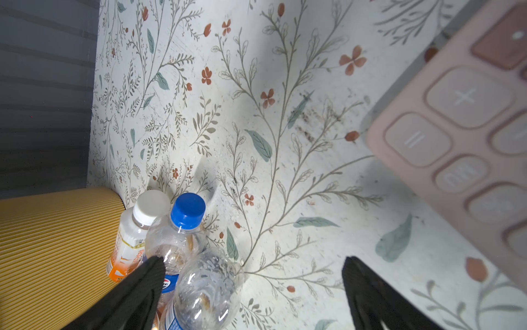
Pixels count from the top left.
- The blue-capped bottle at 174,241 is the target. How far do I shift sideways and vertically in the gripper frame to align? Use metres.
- It's 0.078 m left and 0.064 m down.
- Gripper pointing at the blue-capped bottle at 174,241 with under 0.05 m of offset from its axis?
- no
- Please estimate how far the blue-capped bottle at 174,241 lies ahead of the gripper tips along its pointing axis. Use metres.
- Close to 0.072 m.
